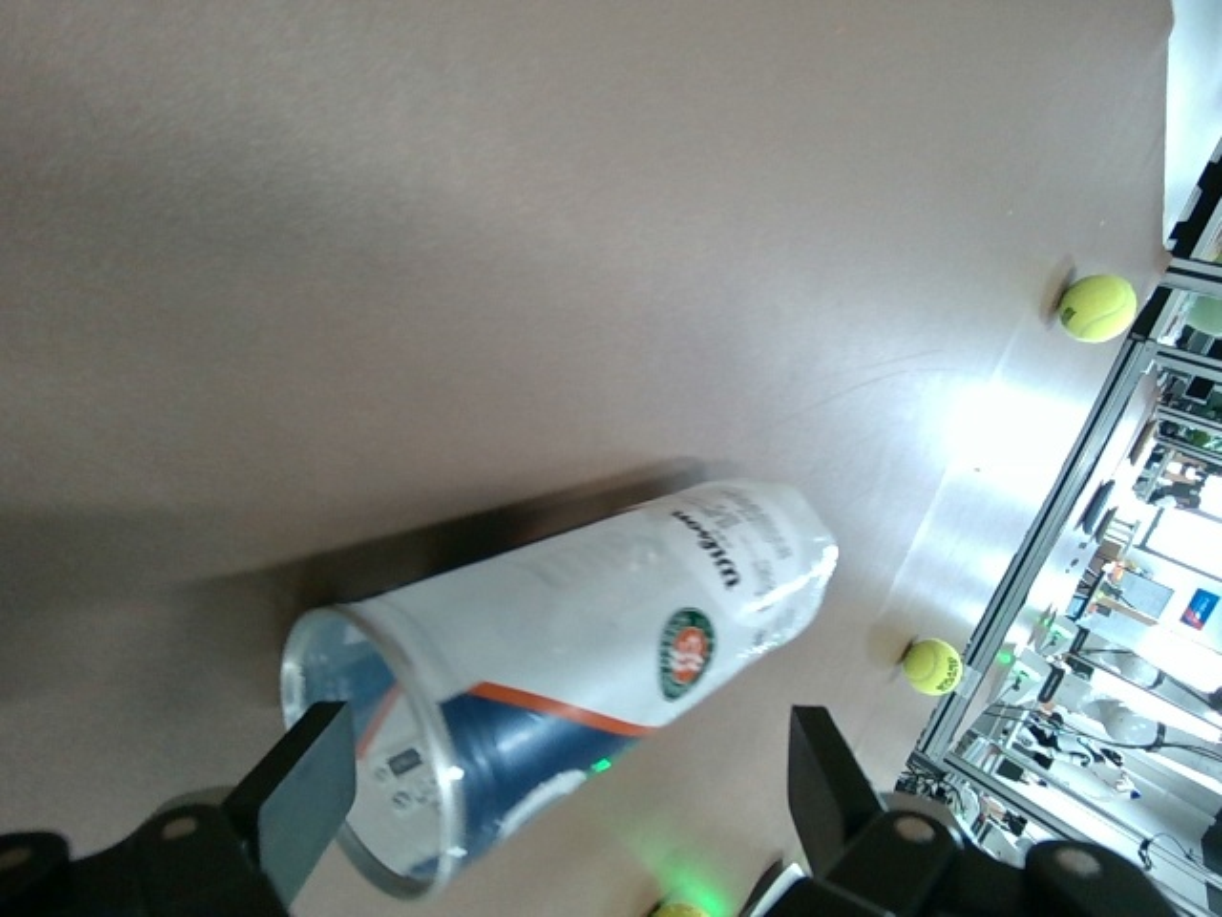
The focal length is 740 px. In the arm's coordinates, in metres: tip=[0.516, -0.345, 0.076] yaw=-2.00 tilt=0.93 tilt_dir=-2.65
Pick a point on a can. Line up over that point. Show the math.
Can: pixel (575, 660)
Spot straight below the gripper: (492, 680)
Gap right in the image: about 0.025 m
Gap up in the image: about -0.011 m (measured parallel to the ground, though from here the point appears above the landing spot)
Image right, in the arm's axes = (cos(yaw), sin(yaw)) = (cos(-2.00), sin(-2.00)) = (-0.416, -0.909)
Image up, in the arm's axes = (-sin(yaw), cos(yaw)) = (0.909, -0.416)
Move = gap right * image right + gap up * image up = 0.025 * (-0.416, -0.909) + (-0.011) * (0.909, -0.416) = (-0.020, -0.018) m
Goal = tip + move = (0.516, -0.345) + (-0.020, -0.018) = (0.496, -0.363) m
Distance to move = sqrt((-0.020)^2 + (-0.018)^2) = 0.027 m
Already lined up (within 0.02 m)? 0.027 >= 0.02, so no
